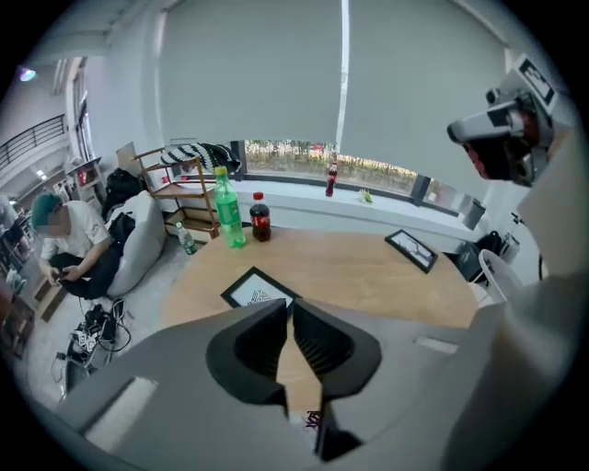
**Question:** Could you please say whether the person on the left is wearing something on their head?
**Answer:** Yes, a green cap or hat

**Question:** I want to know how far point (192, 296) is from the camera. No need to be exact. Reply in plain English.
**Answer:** 29 centimeters or so.

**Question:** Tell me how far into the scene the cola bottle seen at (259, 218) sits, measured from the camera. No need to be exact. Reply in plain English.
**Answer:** Roughly 41 centimeters.

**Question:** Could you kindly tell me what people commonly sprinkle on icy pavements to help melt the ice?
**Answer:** Salt

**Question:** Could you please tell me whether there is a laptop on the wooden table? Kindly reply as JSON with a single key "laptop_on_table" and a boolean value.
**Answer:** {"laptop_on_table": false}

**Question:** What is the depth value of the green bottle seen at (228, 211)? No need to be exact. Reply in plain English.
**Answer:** About 35 centimeters.

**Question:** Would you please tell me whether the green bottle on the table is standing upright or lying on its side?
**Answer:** Standing upright

